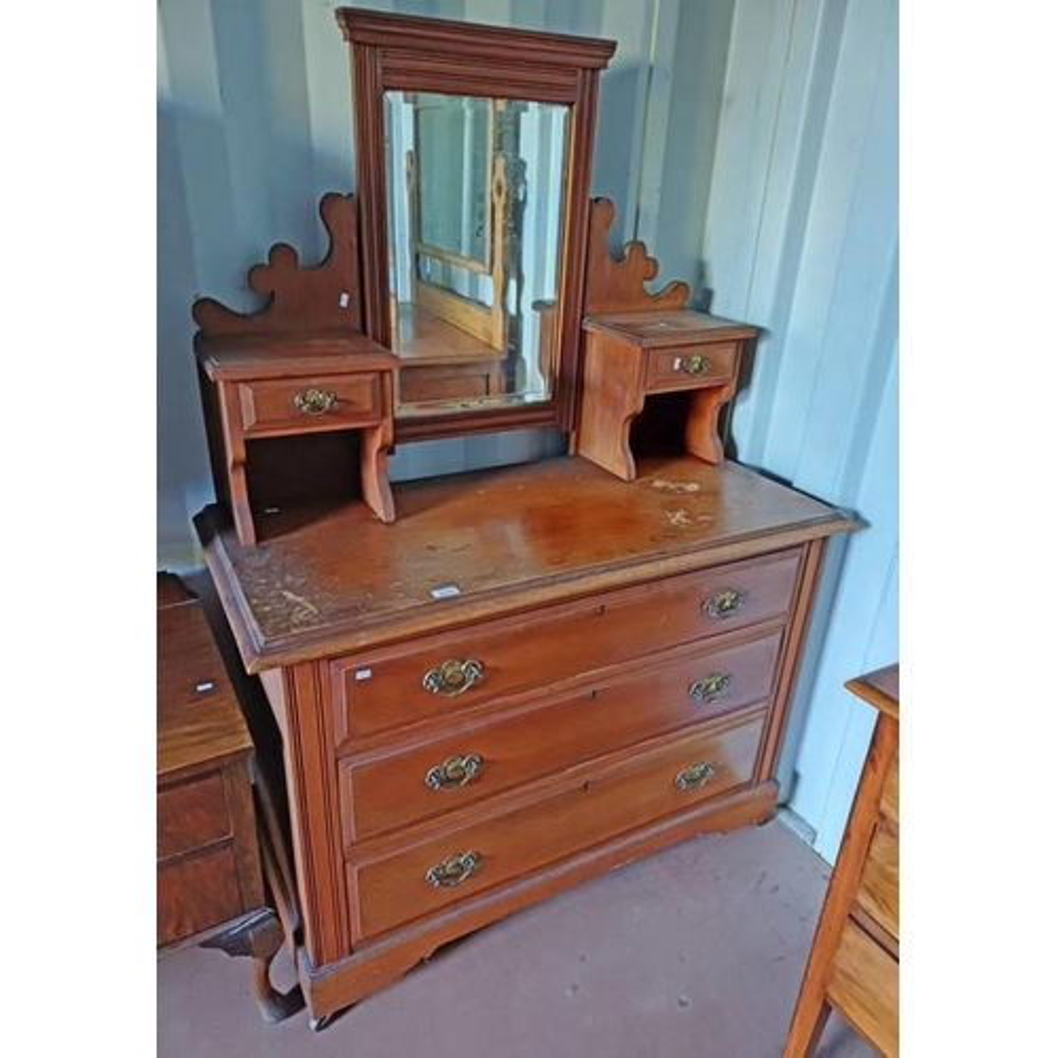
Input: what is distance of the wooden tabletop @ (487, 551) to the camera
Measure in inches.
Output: approximately 76.0 in
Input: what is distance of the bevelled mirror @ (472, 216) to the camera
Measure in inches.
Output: approximately 79.4 in
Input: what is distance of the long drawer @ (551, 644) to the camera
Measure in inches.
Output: approximately 76.2 in
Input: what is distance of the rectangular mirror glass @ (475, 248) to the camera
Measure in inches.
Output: approximately 80.3 in
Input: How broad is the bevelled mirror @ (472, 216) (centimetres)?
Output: approximately 40.1 cm
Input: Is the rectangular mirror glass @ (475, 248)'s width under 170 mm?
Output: no
